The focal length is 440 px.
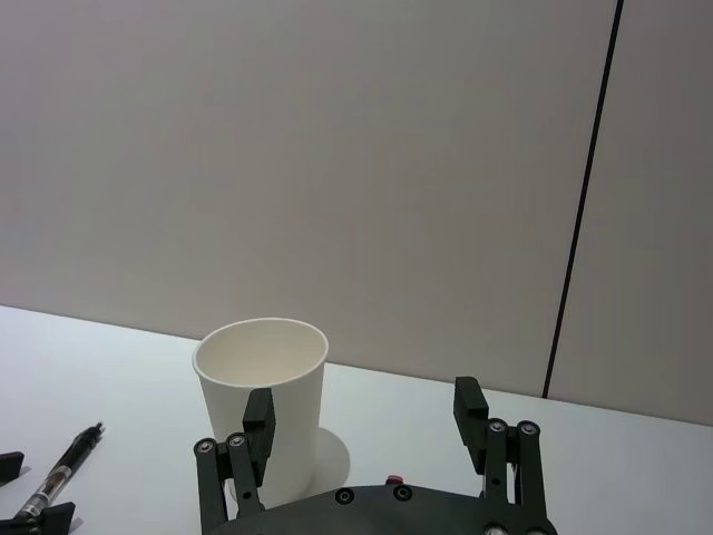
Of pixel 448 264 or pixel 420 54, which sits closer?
pixel 420 54

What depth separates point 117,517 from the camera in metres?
0.299

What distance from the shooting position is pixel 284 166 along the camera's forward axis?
0.410 meters

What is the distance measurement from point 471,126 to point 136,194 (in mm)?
352

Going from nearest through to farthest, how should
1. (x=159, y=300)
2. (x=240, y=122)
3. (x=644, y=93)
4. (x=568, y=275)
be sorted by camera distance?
(x=644, y=93)
(x=568, y=275)
(x=240, y=122)
(x=159, y=300)

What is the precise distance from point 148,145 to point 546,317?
0.419m

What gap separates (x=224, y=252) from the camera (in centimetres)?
46.4

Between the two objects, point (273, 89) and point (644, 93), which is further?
point (273, 89)

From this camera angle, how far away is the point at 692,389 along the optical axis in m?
0.369

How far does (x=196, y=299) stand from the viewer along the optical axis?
0.496 metres

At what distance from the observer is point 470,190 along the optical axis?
367 millimetres

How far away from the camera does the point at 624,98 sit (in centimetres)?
31.3

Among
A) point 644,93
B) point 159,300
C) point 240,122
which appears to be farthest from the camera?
point 159,300

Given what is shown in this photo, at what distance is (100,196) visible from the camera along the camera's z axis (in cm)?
48.6

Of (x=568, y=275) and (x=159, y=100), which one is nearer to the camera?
(x=568, y=275)

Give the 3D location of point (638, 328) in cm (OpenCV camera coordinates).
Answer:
(23.9, 5.1, 36.5)

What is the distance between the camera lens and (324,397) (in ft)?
1.376

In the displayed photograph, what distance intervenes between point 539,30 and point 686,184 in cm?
15.6

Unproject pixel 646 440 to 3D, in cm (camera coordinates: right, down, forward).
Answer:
(24.6, 14.5, 36.4)

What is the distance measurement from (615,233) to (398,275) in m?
0.183

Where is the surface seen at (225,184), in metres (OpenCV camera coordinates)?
(-0.127, -0.083, 0.435)

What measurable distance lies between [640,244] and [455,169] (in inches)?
6.15

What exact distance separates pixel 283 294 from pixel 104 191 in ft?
0.766
